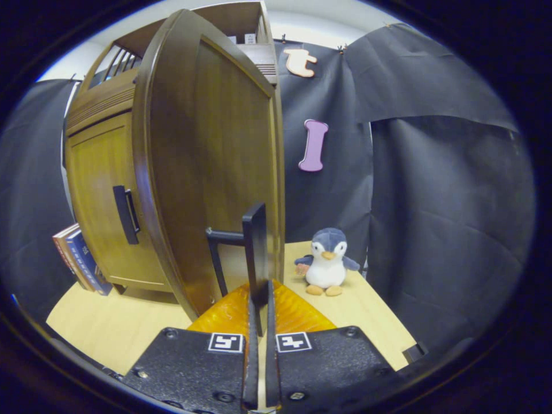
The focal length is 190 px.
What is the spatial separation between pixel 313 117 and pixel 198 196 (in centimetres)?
90.4

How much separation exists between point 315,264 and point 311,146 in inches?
25.71

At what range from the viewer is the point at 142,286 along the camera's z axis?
363mm

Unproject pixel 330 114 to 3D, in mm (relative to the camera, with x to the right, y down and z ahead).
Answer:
(308, -568, 842)

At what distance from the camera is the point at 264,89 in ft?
0.779

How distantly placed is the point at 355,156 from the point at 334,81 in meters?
0.535

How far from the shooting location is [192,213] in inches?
5.05

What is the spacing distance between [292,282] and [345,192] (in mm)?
658

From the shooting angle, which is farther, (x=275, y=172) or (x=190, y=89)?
(x=275, y=172)

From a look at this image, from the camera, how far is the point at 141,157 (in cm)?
7.8

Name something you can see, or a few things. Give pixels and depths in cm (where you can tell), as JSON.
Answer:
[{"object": "plush penguin", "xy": [326, 261], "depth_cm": 47.2}, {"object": "table", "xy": [121, 328]}]

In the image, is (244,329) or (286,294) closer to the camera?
(244,329)

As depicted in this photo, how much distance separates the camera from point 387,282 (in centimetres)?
76.7

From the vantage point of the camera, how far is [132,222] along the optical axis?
0.939 feet

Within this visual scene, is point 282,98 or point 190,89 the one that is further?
point 282,98

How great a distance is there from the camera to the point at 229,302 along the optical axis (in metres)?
0.105

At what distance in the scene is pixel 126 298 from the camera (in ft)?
1.260

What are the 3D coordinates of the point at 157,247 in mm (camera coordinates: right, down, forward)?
(-77, 30, 98)
